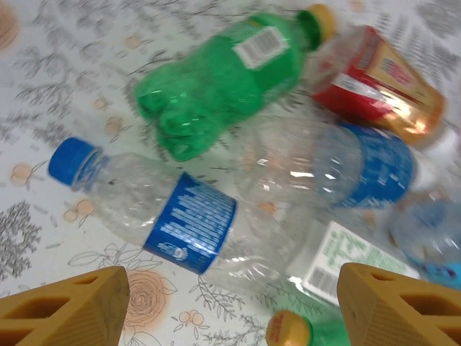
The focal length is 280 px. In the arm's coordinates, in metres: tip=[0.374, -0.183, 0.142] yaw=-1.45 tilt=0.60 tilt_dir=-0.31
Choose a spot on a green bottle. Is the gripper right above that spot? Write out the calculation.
Green bottle: at (217, 80)
Going straight down, the gripper lands at: (198, 245)
Gap right in the picture ~ 0.012 m
Gap up in the picture ~ 0.099 m
Picture right, in the arm's axes = (cos(yaw), sin(yaw)) = (cos(-1.45), sin(-1.45)) = (0.121, -0.993)
Picture up, in the arm's axes = (-sin(yaw), cos(yaw)) = (0.993, 0.121)
Move = gap right * picture right + gap up * picture up = 0.012 * (0.121, -0.993) + 0.099 * (0.993, 0.121) = (0.100, 0.000) m
Goal = tip + move = (0.374, -0.183) + (0.100, 0.000) = (0.474, -0.183) m
Distance to move = sqrt(0.100**2 + 0.000**2) = 0.100 m
Lined up (within 0.02 m)? 0.100 >= 0.02, so no
